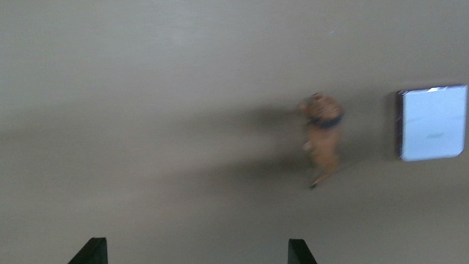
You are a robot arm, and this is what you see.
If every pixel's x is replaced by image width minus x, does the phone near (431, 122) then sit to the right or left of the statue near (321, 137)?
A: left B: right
A

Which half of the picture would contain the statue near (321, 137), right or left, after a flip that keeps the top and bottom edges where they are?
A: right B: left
B

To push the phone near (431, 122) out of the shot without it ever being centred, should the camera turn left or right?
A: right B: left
B

